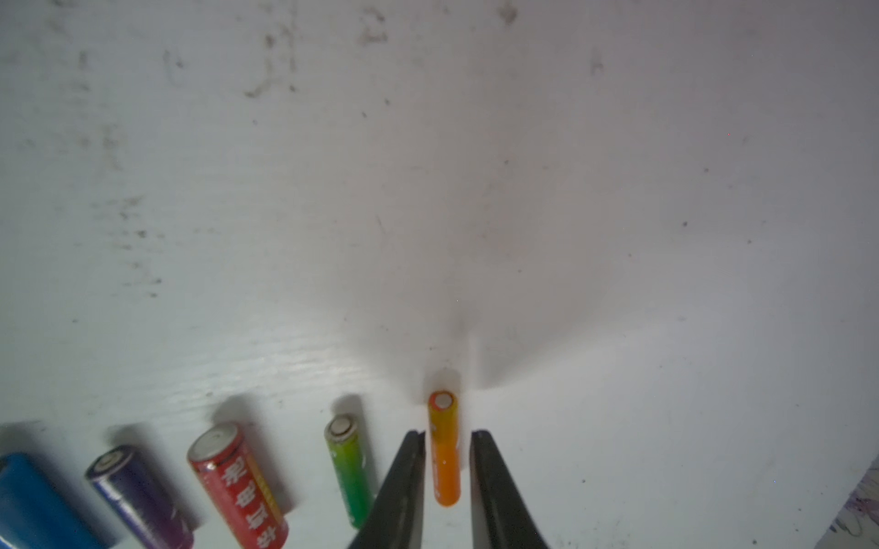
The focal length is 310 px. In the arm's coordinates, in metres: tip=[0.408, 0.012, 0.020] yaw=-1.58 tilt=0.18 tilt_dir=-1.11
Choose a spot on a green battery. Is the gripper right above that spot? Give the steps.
Green battery: pixel (349, 467)
Going straight down, the gripper lands at: (438, 436)
Offset right in the picture ≈ -0.029 m
Offset up in the picture ≈ -0.008 m
Picture right, in the arm's axes = (cos(yaw), sin(yaw)) = (cos(-1.58), sin(-1.58)) = (-0.009, -1.000)
Picture up, in the arm's axes = (-sin(yaw), cos(yaw)) = (1.000, -0.009)
Move = offset right · picture right + offset up · picture up = -0.029 · (-0.009, -1.000) + (-0.008) · (1.000, -0.009) = (-0.008, 0.029) m
Goal = tip + move = (0.408, 0.012) + (-0.008, 0.029) = (0.400, 0.041) m
Distance to move = √((-0.008)² + 0.029²) = 0.030 m
Lined up (within 0.02 m)? 0.030 ≥ 0.02, so no
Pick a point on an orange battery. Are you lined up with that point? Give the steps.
Orange battery: pixel (445, 451)
Going straight down, the gripper lands at: (438, 436)
Offset right in the picture ≈ 0.002 m
Offset up in the picture ≈ -0.006 m
Picture right, in the arm's axes = (cos(yaw), sin(yaw)) = (cos(-1.58), sin(-1.58)) = (-0.009, -1.000)
Picture up, in the arm's axes = (-sin(yaw), cos(yaw)) = (1.000, -0.009)
Move = offset right · picture right + offset up · picture up = 0.002 · (-0.009, -1.000) + (-0.006) · (1.000, -0.009) = (-0.006, -0.002) m
Goal = tip + move = (0.408, 0.012) + (-0.006, -0.002) = (0.402, 0.010) m
Distance to move = √((-0.006)² + (-0.002)²) = 0.006 m
Lined up (within 0.02 m)? 0.006 < 0.02, so yes
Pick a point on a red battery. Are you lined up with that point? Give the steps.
Red battery: pixel (239, 486)
Going straight down, the gripper lands at: (438, 436)
Offset right in the picture ≈ -0.060 m
Offset up in the picture ≈ -0.008 m
Picture right, in the arm's axes = (cos(yaw), sin(yaw)) = (cos(-1.58), sin(-1.58)) = (-0.009, -1.000)
Picture up, in the arm's axes = (-sin(yaw), cos(yaw)) = (1.000, -0.009)
Move = offset right · picture right + offset up · picture up = -0.060 · (-0.009, -1.000) + (-0.008) · (1.000, -0.009) = (-0.007, 0.060) m
Goal = tip + move = (0.408, 0.012) + (-0.007, 0.060) = (0.401, 0.072) m
Distance to move = √((-0.007)² + 0.060²) = 0.060 m
Lined up (within 0.02 m)? 0.060 ≥ 0.02, so no
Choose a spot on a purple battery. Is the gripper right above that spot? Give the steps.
Purple battery: pixel (138, 499)
Going straight down, the gripper lands at: (438, 436)
Offset right in the picture ≈ -0.091 m
Offset up in the picture ≈ -0.012 m
Picture right, in the arm's axes = (cos(yaw), sin(yaw)) = (cos(-1.58), sin(-1.58)) = (-0.009, -1.000)
Picture up, in the arm's axes = (-sin(yaw), cos(yaw)) = (1.000, -0.009)
Move = offset right · picture right + offset up · picture up = -0.091 · (-0.009, -1.000) + (-0.012) · (1.000, -0.009) = (-0.011, 0.091) m
Goal = tip + move = (0.408, 0.012) + (-0.011, 0.091) = (0.397, 0.103) m
Distance to move = √((-0.011)² + 0.091²) = 0.092 m
Lined up (within 0.02 m)? 0.092 ≥ 0.02, so no
